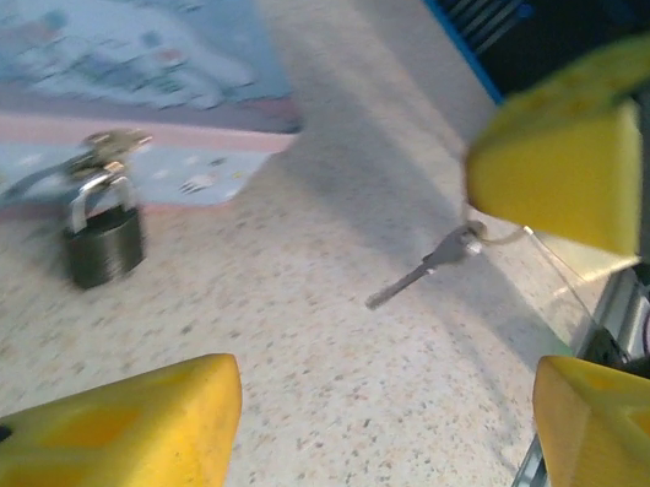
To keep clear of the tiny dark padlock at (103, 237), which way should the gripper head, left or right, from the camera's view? Right
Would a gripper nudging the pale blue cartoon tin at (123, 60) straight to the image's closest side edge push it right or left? Left
